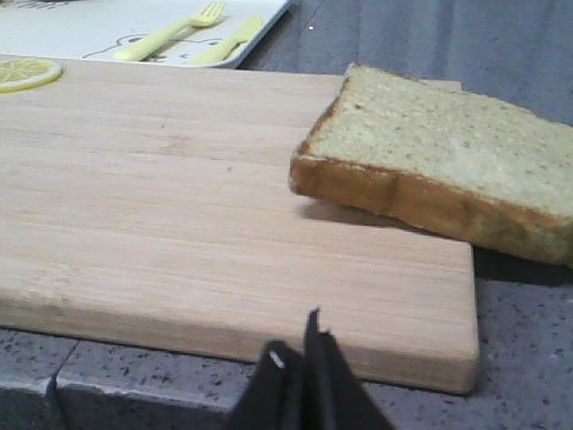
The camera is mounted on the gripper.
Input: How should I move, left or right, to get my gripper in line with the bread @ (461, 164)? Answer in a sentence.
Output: Compared with the jaws, the bread @ (461, 164) is off to the right.
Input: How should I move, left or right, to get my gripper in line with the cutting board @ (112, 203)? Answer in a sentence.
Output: Compared with the jaws, the cutting board @ (112, 203) is off to the left.
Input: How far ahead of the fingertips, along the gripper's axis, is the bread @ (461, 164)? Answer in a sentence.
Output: Looking down the gripper's axis, the fingertips are behind the bread @ (461, 164) by 138 mm.
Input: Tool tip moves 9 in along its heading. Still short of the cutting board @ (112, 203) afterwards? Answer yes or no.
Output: no
